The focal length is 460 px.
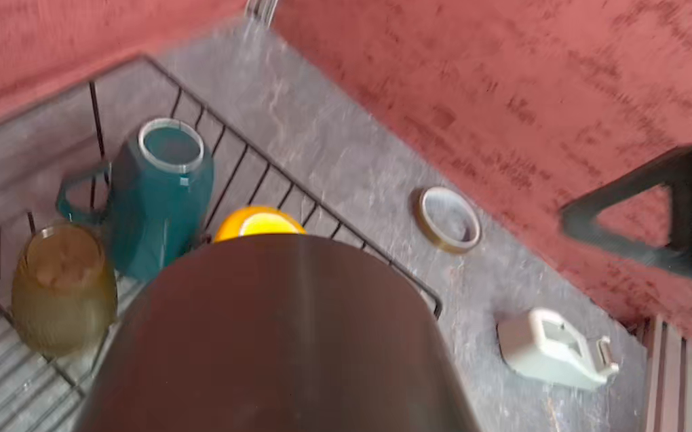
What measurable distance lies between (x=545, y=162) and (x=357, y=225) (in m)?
0.298

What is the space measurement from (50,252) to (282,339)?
26.3 centimetres

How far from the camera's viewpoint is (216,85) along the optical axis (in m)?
0.581

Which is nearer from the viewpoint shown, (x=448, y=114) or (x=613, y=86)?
(x=613, y=86)

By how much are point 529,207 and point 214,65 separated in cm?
49.3

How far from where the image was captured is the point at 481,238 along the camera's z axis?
2.054 ft

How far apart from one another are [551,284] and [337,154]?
326 mm

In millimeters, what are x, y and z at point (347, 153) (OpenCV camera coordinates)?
(-4, -77, 620)

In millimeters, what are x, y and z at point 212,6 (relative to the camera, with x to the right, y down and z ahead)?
(-200, -287, 653)

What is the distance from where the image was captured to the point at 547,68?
0.626 m

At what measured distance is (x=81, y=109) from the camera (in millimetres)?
462

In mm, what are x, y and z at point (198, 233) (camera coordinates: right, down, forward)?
(-120, 13, 352)

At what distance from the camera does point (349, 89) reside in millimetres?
768

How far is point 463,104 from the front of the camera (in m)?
0.697

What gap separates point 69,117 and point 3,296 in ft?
0.660

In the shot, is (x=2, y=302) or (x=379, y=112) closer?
(x=2, y=302)

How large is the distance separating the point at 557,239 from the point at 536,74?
23.2 cm

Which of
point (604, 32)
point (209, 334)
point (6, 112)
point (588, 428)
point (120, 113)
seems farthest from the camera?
point (604, 32)

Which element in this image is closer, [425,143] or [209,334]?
[209,334]

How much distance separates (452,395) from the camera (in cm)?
7.7

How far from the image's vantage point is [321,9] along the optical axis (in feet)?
2.376

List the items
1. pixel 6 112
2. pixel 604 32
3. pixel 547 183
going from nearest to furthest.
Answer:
pixel 6 112 → pixel 604 32 → pixel 547 183

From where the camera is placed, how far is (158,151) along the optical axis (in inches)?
11.97
